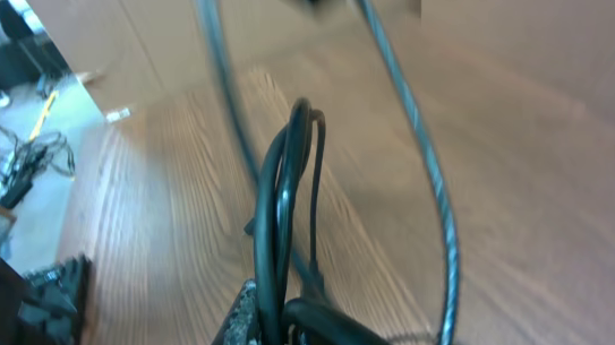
- Estimate how far from the lens the surface at (555,132) is. [cm]
- 51.6 cm.
- Let me check the distance from the surface at (323,320) to the surface at (360,44). [cm]
- 82.2 cm.
- what is the distance from camera to the surface at (79,103) minus the distance to the surface at (360,44)
[cm]
- 213.1 cm.
- Depth reading at the surface at (419,148), in cm?
- 54.4 cm.
- camera to the surface at (120,137) distance pls
[cm]
- 74.3 cm.
- Which is farther out, the surface at (323,320) or the surface at (14,244)?
- The surface at (14,244).
- What is the Euclidean distance between the surface at (555,132) and the surface at (14,244), in cm?
- 234.0 cm.
- Distance between the surface at (419,148) and the surface at (79,103) please
[cm]
- 321.4 cm.
